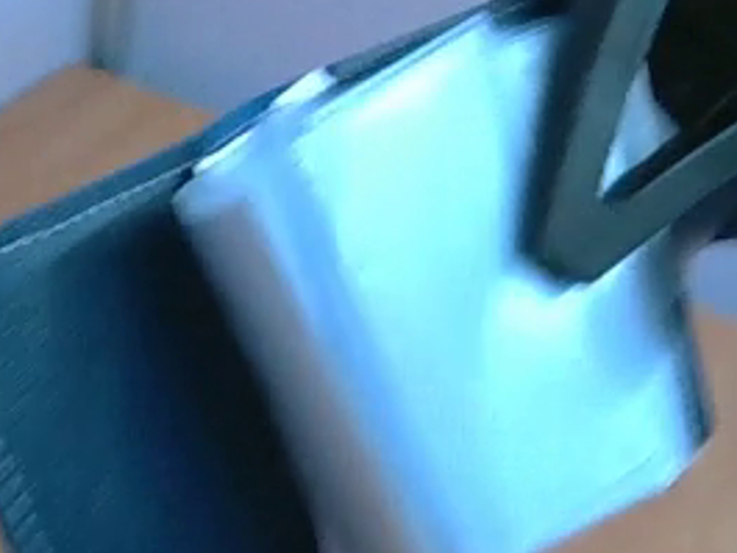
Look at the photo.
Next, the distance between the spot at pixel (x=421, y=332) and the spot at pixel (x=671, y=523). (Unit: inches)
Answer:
18.0 inches.
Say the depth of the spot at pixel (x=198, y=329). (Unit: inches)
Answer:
6.4 inches.
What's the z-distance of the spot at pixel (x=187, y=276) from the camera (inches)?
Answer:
6.4 inches.
